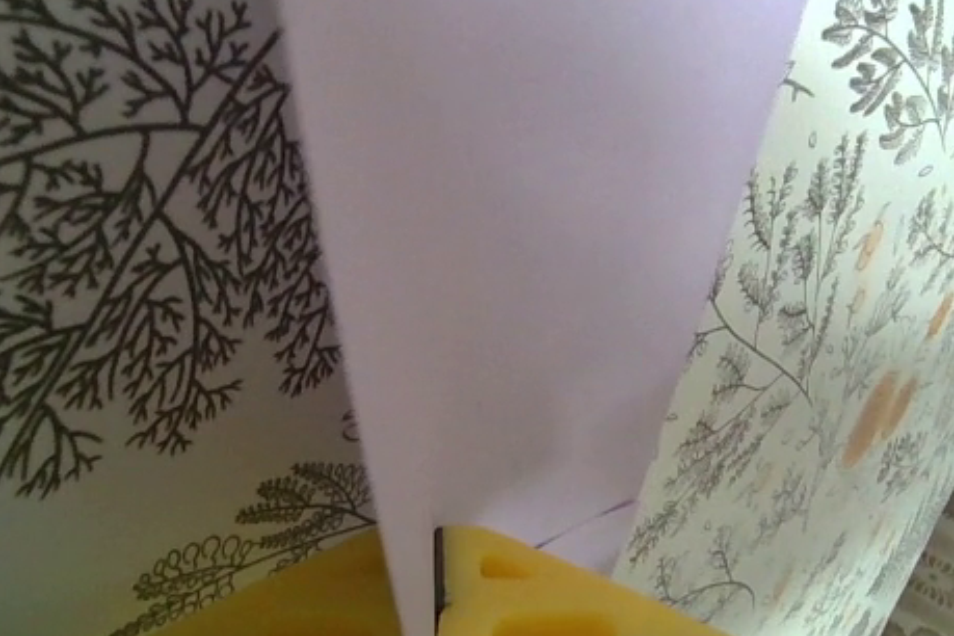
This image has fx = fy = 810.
TCP correction for the folded lilac paper sheet at <555, 123> (centimeters; use signs: + is right and down):
(+1.5, -4.5)
jaw tips to the folded lilac paper sheet at <555, 123> forward along the gripper's pointing direction (centimeters):
2.7
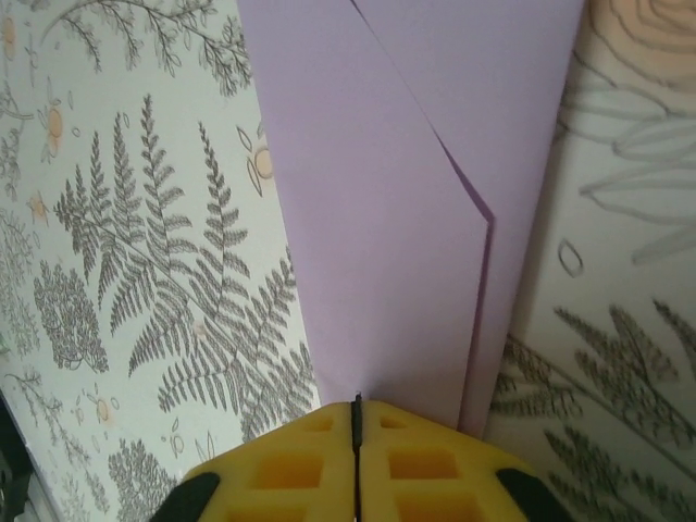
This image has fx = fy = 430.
TCP correction for the sheet at <392, 218> (centimeters; positive means right and down):
(+0.7, -4.4)
jaw tips to the sheet at <392, 218> forward along the gripper's pointing direction (centimeters):
0.9
